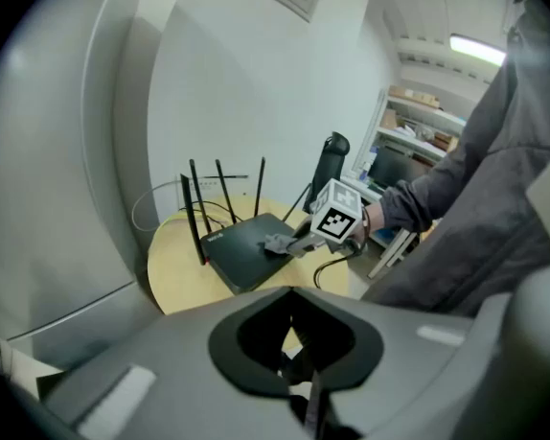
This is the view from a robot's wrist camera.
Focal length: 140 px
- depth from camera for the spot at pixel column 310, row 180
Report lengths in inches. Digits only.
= 36.8
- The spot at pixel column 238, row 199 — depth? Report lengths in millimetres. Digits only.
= 605
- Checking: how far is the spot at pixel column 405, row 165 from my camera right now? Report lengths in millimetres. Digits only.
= 1008
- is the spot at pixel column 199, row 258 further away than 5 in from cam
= yes
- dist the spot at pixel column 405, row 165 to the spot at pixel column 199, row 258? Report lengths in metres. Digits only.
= 1.679
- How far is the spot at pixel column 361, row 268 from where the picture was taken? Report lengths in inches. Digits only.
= 56.1
